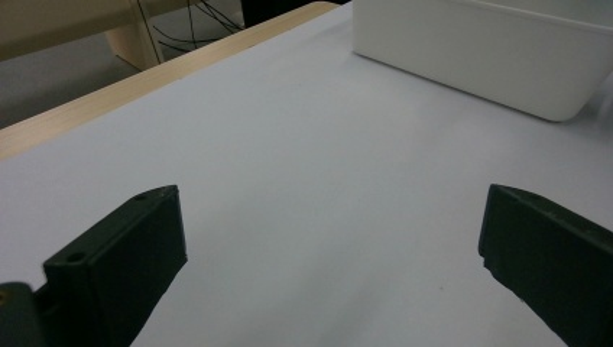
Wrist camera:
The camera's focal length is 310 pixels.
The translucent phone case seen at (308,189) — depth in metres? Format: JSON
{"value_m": null}
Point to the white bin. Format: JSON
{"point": [485, 58]}
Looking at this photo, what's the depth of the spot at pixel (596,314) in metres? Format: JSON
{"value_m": 0.065}
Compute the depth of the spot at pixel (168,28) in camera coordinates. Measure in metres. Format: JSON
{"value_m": 2.024}
